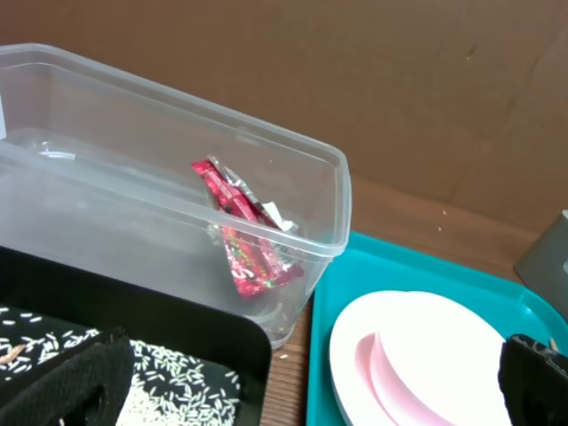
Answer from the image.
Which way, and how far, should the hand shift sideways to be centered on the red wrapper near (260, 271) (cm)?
3.7 cm to the left
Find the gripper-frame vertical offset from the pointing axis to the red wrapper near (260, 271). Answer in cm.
7.3 cm down
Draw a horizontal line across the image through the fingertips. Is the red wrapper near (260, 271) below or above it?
above
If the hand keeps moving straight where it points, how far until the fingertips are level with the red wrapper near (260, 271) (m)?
~0.139 m
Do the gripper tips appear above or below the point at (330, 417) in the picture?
above
